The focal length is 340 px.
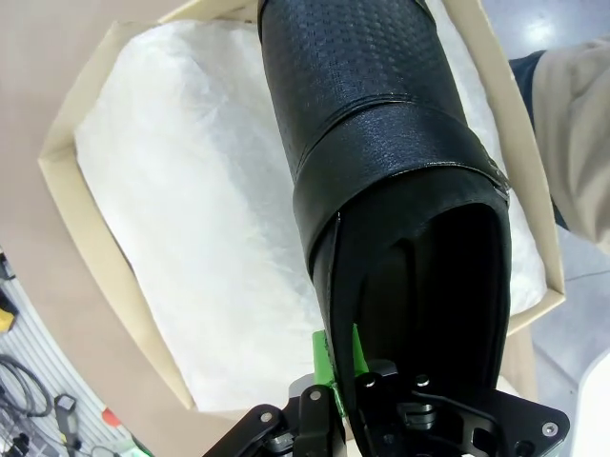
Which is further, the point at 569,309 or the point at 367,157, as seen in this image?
the point at 569,309

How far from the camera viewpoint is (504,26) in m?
0.967

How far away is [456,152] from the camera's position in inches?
3.72

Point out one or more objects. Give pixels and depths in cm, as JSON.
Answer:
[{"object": "shoe", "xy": [381, 189], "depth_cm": 9.3}, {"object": "box wall", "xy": [81, 206], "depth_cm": 32.1}]

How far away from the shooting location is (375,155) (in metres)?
0.096

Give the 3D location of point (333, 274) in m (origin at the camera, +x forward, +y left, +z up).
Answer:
(0.098, -0.006, -0.008)

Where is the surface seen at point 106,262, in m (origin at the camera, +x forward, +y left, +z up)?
(0.335, 0.229, -0.017)

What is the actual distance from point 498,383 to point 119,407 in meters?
0.570

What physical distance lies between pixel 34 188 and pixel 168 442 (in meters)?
0.428

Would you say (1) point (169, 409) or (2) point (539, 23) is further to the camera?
(2) point (539, 23)

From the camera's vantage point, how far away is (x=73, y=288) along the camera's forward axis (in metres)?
0.370

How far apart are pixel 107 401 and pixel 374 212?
0.543m

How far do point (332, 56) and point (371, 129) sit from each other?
0.038m

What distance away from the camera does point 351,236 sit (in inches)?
3.74

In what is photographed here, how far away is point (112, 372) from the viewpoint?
41.5cm

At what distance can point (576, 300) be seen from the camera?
48.19 inches

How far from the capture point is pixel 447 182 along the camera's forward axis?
92 mm

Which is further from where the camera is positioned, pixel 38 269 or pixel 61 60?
pixel 38 269
